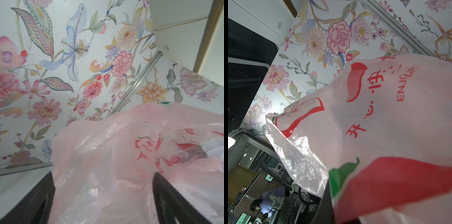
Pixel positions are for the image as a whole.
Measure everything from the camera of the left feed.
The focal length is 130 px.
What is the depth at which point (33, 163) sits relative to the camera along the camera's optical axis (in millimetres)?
677

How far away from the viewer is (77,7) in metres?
0.39

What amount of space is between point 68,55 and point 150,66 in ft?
2.05

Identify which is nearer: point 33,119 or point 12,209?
point 12,209

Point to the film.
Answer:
(119, 155)

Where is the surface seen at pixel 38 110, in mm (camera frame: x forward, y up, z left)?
(514, 6, 314)

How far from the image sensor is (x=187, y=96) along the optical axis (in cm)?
79.5

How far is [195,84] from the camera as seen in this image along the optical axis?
31.00 inches

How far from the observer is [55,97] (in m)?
0.54

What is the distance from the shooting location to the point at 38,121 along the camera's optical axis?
21.72 inches

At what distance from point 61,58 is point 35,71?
99mm

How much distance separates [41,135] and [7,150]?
0.14 meters

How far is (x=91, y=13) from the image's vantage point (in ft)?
1.41

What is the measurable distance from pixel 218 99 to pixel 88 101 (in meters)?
0.72

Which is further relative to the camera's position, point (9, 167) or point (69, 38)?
point (9, 167)

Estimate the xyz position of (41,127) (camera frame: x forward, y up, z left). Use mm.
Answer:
(583, -69, 337)

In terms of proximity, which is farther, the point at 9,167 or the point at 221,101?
the point at 221,101

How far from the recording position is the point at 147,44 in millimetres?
765
